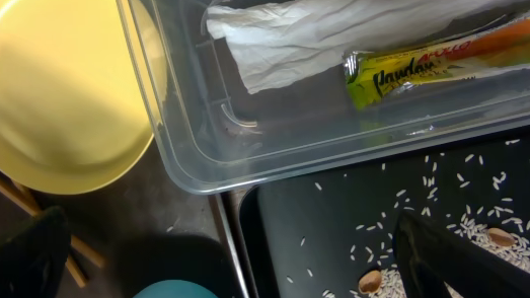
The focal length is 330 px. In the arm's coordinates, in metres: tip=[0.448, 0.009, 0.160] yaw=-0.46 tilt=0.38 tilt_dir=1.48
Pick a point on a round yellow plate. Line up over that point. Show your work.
Round yellow plate: pixel (53, 112)
Where the gripper would land: (248, 178)
Offset right in the image ~ -0.176 m
Offset up in the image ~ 0.026 m
Image right, in the arm's axes = (cos(yaw), sin(yaw)) = (cos(-0.46), sin(-0.46)) = (0.896, -0.444)
Image up, in the arm's axes = (-sin(yaw), cos(yaw)) = (0.444, 0.896)
Move = offset right * image right + offset up * image up = -0.176 * (0.896, -0.444) + 0.026 * (0.444, 0.896) = (-0.146, 0.101) m
Target = tip + move = (0.448, 0.009) + (-0.146, 0.101) = (0.302, 0.110) m
Length of the move = sqrt((-0.146)**2 + 0.101**2) = 0.178 m
Already lined up (within 0.02 m)? 0.178 >= 0.02, so no
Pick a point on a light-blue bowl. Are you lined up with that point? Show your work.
Light-blue bowl: pixel (176, 286)
Where the gripper would land: (248, 178)
Offset right in the image ~ -0.065 m
Offset up in the image ~ -0.115 m
Image right, in the arm's axes = (cos(yaw), sin(yaw)) = (cos(-0.46), sin(-0.46)) = (0.896, -0.444)
Image up, in the arm's axes = (-sin(yaw), cos(yaw)) = (0.444, 0.896)
Move = offset right * image right + offset up * image up = -0.065 * (0.896, -0.444) + (-0.115) * (0.444, 0.896) = (-0.109, -0.074) m
Target = tip + move = (0.448, 0.009) + (-0.109, -0.074) = (0.339, -0.065) m
Length of the move = sqrt((-0.109)**2 + (-0.074)**2) = 0.132 m
Lined up (within 0.02 m)? 0.132 >= 0.02, so no
